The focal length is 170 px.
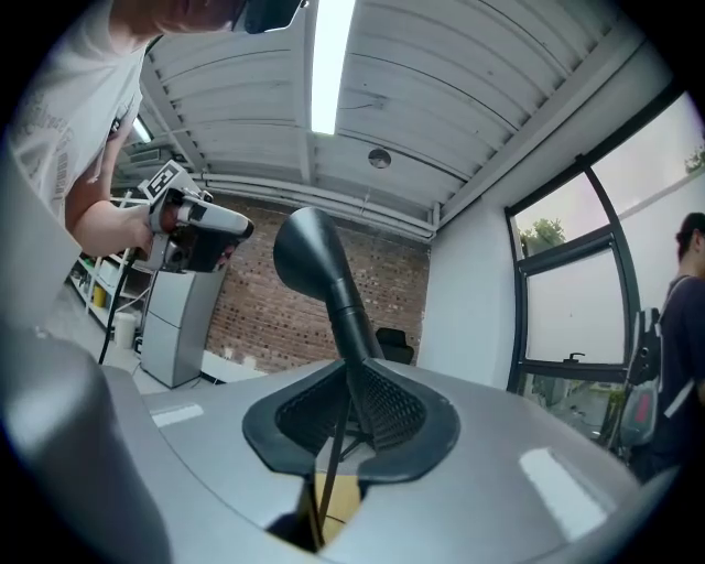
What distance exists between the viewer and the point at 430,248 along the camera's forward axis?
2378 mm

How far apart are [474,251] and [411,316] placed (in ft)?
3.593

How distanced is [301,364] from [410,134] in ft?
8.795

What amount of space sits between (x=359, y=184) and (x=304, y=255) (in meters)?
2.212

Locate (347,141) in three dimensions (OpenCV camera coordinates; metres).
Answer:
(-0.072, -1.449, 1.453)

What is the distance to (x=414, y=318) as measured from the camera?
81.87 inches

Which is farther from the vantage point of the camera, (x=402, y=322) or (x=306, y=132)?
(x=402, y=322)

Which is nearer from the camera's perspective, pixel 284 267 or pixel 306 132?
pixel 284 267

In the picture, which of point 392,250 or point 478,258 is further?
point 392,250

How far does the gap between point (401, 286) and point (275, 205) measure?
6.923 ft

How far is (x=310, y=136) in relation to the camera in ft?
4.354

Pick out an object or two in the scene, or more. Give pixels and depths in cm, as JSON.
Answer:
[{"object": "lamp", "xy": [311, 252], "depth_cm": 20.4}]

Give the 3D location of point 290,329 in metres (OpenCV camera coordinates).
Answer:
(-0.755, 0.602, 1.837)

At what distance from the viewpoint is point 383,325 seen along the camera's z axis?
2003 millimetres

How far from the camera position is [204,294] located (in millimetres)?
1445

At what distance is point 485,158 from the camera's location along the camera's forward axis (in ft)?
3.845

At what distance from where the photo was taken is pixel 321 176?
2.013 meters

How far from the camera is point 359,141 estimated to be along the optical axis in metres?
1.424
